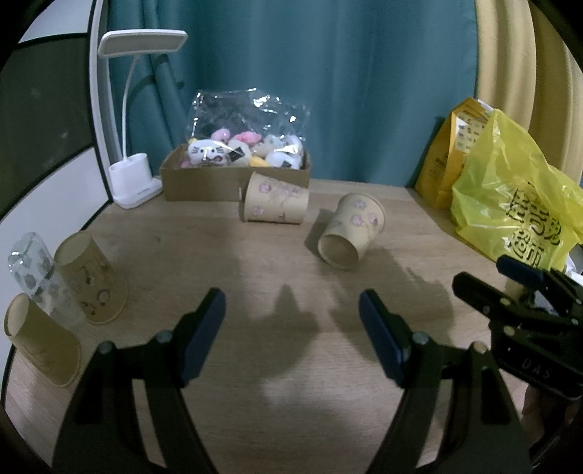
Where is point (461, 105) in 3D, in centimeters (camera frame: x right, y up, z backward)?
(31.6, 24.2, -26.6)

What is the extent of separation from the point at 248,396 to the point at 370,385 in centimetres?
10.3

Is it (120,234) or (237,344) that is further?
(120,234)

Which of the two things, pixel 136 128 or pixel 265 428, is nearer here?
pixel 265 428

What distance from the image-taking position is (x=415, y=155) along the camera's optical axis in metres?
0.41

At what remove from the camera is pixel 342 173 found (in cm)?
47.5

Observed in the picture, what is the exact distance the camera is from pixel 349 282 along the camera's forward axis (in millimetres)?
249

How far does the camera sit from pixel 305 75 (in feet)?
1.11

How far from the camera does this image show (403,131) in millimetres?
382

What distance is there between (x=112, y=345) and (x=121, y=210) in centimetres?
37.6

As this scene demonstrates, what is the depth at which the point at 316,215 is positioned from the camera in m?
0.35

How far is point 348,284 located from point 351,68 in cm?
38.8

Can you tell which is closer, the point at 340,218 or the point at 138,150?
the point at 340,218

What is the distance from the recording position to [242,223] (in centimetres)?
32.4

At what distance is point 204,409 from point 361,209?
265 millimetres

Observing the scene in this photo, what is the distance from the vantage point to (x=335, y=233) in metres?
0.24

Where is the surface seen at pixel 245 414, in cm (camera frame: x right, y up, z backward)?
(-3.5, -13.8, -13.2)

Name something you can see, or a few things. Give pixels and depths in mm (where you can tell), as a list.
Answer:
- white desk lamp (134,182): 350 mm
- clear glass (39,276)
